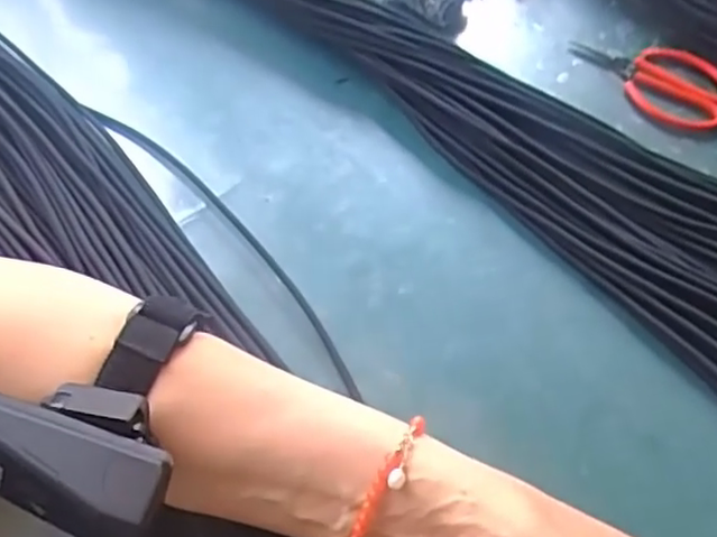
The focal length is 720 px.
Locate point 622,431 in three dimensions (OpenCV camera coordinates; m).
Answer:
(0.130, 0.080, 0.366)

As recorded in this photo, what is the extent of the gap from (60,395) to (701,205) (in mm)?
370

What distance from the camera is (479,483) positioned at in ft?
0.858

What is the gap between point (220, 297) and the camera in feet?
1.248

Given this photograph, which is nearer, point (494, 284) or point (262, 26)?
point (494, 284)

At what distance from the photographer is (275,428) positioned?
27.3 cm

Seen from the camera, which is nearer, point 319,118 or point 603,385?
point 603,385

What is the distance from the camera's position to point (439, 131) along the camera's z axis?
0.462 meters

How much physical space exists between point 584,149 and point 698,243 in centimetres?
8.6

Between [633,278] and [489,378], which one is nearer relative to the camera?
[489,378]

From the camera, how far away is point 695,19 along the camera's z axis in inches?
21.03

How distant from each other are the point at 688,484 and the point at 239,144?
0.315m

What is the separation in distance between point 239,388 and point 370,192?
191 mm

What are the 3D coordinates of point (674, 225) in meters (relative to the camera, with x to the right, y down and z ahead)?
(0.184, -0.025, 0.427)

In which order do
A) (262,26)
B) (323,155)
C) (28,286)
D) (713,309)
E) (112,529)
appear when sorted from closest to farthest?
(112,529) → (28,286) → (713,309) → (323,155) → (262,26)

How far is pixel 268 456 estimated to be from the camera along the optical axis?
27.4 centimetres

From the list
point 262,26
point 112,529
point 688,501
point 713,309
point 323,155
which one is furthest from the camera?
point 262,26

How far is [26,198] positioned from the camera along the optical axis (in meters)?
0.402

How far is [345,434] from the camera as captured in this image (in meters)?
0.270

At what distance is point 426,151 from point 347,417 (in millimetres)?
229

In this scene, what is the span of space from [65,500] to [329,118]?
0.986 feet

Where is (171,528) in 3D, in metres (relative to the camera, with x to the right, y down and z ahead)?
(-0.076, 0.105, 0.298)

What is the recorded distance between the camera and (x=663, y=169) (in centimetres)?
45.6
